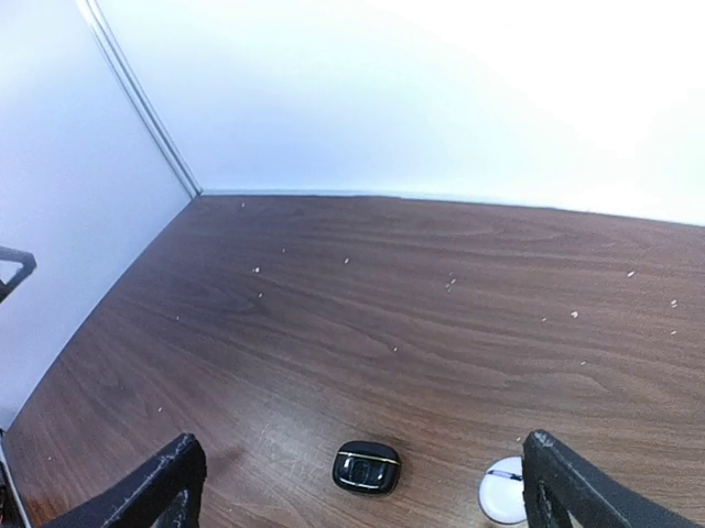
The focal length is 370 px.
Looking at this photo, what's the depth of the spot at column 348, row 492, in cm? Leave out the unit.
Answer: 27.1
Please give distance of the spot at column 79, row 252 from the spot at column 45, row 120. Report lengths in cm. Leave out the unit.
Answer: 28.2
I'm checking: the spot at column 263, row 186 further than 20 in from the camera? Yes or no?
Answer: Yes.
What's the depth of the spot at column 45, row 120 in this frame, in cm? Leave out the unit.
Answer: 51.4
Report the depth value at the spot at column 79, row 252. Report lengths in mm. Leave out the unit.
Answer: 625
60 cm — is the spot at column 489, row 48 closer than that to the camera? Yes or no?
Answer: Yes.
